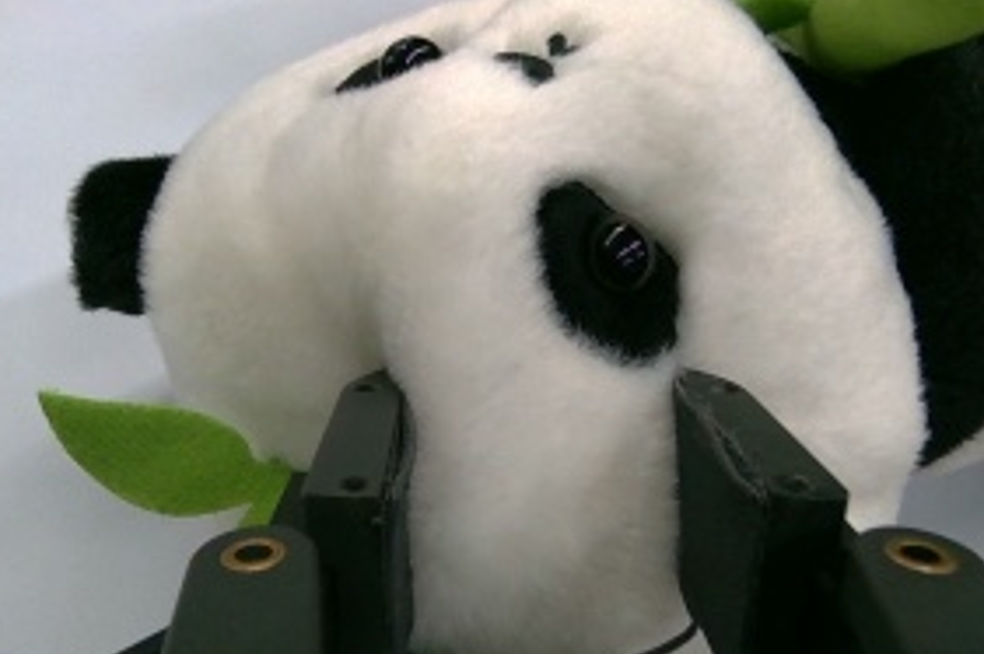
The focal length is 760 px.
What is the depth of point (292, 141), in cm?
12.3
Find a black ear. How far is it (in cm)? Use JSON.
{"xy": [113, 197], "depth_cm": 14.9}
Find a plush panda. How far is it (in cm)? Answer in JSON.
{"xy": [558, 197], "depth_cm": 11.3}
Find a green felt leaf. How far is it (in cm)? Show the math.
Pixel: (166, 456)
Endpoints: (149, 507), (169, 408)
Apparent span = √((169 − 149)² + (507 − 408)²) = 101 px
Physical span ≈ 1.8 cm
Distance from the camera = focal length × physical span ÷ apparent span = 760 × 1.8 ÷ 101 = 13.5 cm
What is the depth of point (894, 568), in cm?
6.6
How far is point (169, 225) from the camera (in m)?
0.133
